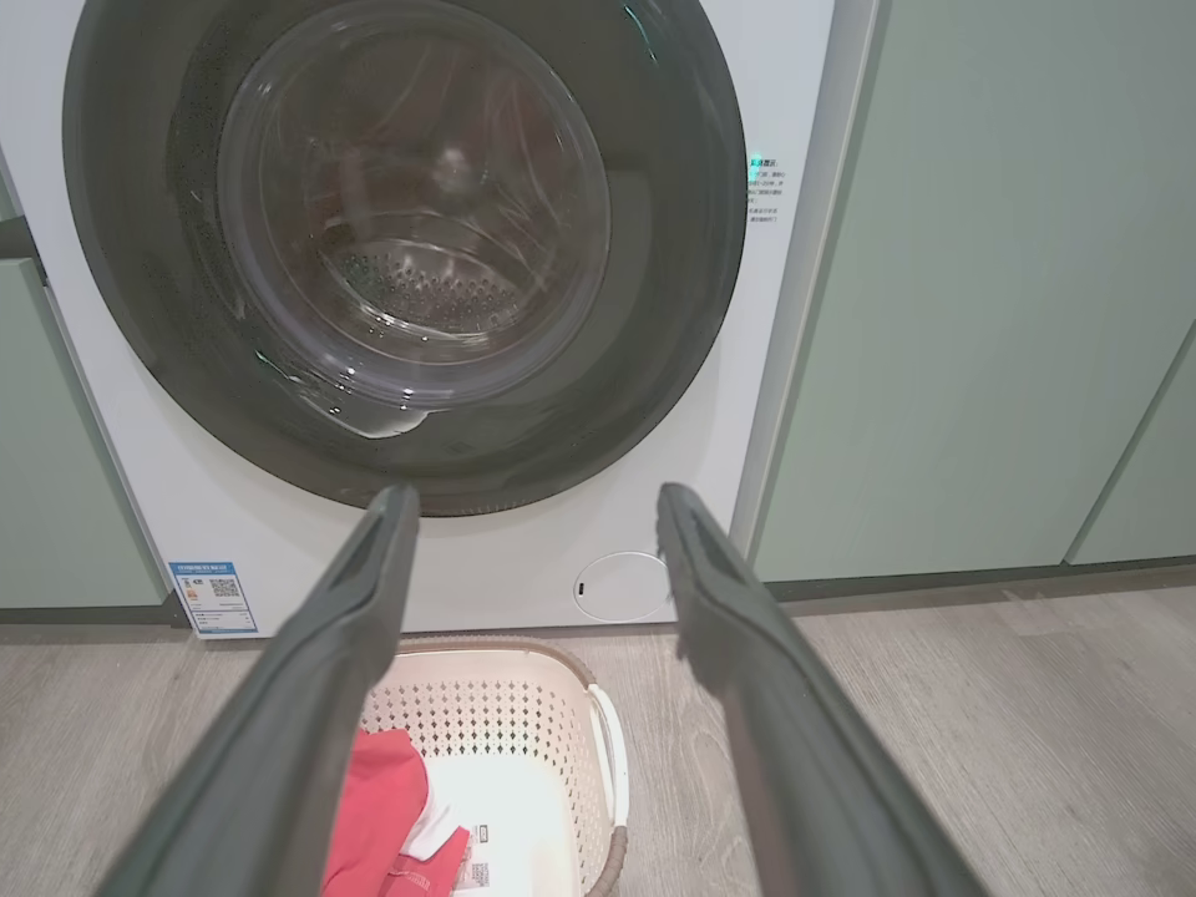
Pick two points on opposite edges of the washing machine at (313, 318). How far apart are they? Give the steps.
True size ≈ 59.5 cm
Endpoints: (59, 318), (773, 318)
Size in pixels = 773 - 59 = 714 px
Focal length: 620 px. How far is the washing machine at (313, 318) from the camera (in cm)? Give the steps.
Depth = focal length * true size / size in pixels = 620 * 59.5 / 714 = 51.7 cm
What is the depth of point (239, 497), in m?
0.592
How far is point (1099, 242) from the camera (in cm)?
52.5
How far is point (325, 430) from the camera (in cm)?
52.7
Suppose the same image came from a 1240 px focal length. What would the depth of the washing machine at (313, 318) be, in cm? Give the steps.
Depth = focal length * true size / size in pixels = 1240 * 59.5 / 714 = 103.3 cm
